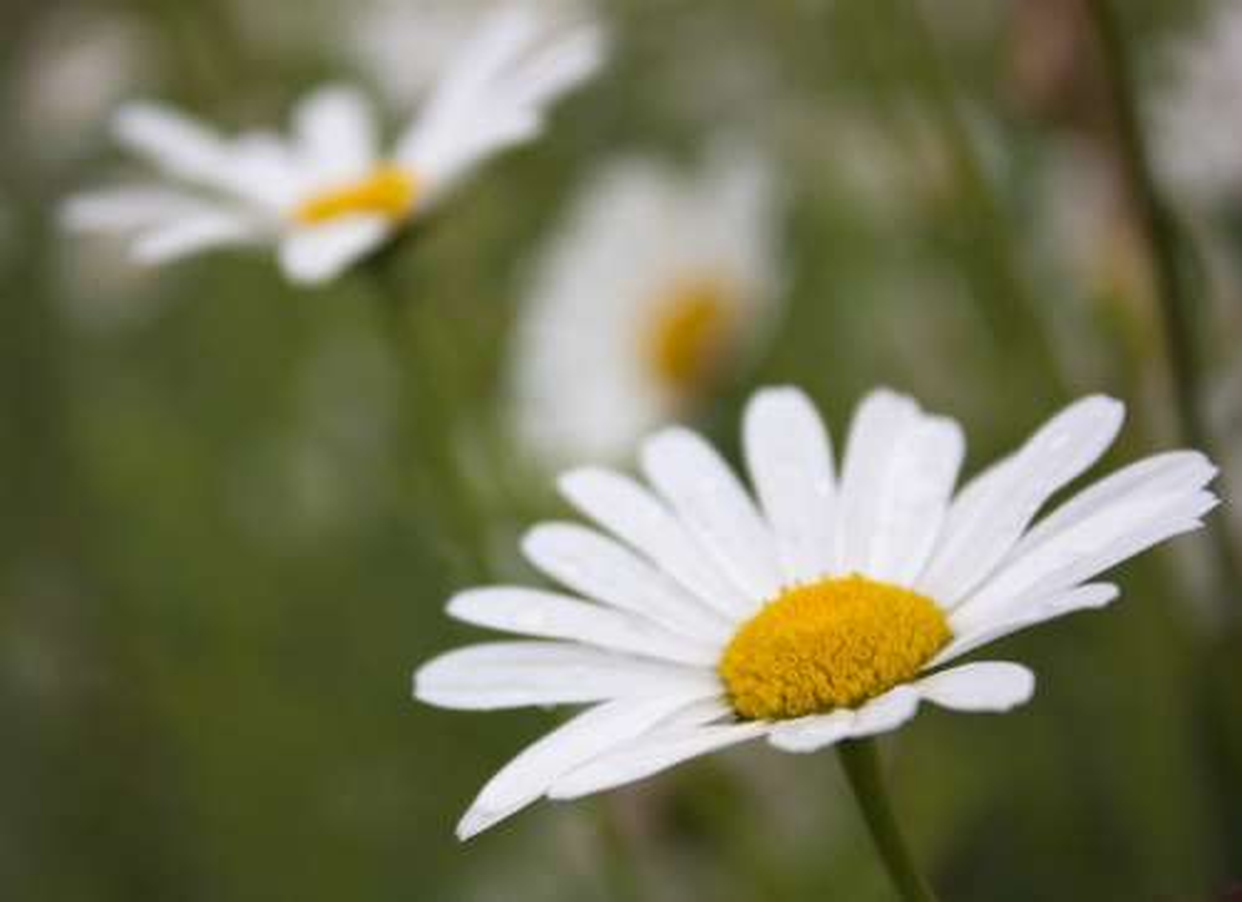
Q: Figure out the length of the white daisy seen at (796, 590). A rough figure will do. Tell me briefly.
A: A ruler laid along the white daisy seen at (796, 590) would read about 2 inches.
